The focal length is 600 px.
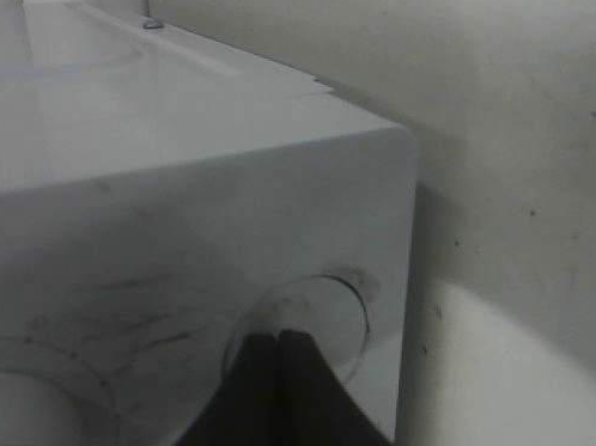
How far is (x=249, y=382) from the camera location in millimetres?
94

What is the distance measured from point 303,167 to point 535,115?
47 millimetres

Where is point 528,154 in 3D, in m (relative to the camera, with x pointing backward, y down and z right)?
(-0.123, -0.014, 0.046)

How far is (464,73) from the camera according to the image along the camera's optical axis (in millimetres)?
134

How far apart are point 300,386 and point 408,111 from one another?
0.278 ft

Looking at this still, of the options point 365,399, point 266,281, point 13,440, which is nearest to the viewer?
point 13,440

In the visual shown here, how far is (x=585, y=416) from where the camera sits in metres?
0.124

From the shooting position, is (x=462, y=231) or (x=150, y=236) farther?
(x=462, y=231)

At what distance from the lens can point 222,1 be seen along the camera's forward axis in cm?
24.2

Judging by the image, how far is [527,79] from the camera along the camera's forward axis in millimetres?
120

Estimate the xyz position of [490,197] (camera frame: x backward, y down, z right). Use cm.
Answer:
(-13.4, -0.6, 4.2)

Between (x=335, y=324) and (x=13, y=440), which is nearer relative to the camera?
(x=13, y=440)

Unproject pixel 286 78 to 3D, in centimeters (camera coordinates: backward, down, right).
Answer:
(-16.0, -3.9, -0.3)

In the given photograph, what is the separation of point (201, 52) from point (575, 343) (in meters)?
0.141

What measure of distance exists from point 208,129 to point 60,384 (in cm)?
5.3

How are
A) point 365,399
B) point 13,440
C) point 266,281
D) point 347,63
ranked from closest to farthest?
point 13,440 → point 266,281 → point 365,399 → point 347,63

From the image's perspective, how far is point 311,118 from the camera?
0.410 feet

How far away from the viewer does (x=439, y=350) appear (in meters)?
0.160

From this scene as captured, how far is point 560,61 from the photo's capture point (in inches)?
4.45

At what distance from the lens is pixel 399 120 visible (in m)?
0.157

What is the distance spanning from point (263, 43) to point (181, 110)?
9.8 cm

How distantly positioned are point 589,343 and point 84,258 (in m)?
0.096
